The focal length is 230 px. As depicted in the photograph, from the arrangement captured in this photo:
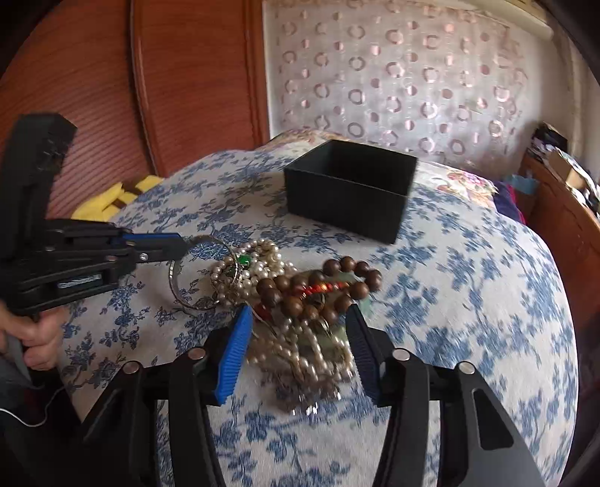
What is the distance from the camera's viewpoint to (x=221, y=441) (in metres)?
0.099

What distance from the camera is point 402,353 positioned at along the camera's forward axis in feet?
0.237

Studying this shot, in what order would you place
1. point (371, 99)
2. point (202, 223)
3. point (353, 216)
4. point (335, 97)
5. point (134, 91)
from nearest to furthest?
point (353, 216) < point (202, 223) < point (134, 91) < point (371, 99) < point (335, 97)

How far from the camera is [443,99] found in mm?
1296

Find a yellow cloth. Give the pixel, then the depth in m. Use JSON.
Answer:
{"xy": [113, 199], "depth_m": 0.486}

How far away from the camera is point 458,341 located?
13.9cm

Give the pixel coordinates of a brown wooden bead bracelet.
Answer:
[319, 285]

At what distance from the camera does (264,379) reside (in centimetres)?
13.3

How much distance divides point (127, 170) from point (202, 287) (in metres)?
0.832

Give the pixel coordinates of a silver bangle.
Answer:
(173, 279)

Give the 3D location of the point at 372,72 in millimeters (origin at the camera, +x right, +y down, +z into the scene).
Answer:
(622, -1515, 1424)

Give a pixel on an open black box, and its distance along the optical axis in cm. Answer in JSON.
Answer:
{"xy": [349, 191], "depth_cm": 20.6}

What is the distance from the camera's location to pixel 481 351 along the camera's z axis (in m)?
0.128

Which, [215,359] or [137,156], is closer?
[215,359]

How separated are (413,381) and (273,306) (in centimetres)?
9.9

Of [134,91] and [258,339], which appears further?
[134,91]

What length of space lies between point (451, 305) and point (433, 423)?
0.335 ft

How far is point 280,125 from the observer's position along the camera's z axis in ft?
7.030

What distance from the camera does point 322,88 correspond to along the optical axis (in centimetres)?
171.7

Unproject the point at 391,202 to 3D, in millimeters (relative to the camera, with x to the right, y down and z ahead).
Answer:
(82, -44, 191)

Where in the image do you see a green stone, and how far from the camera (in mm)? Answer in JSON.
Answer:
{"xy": [245, 259], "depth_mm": 198}

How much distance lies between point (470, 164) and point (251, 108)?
1829 millimetres
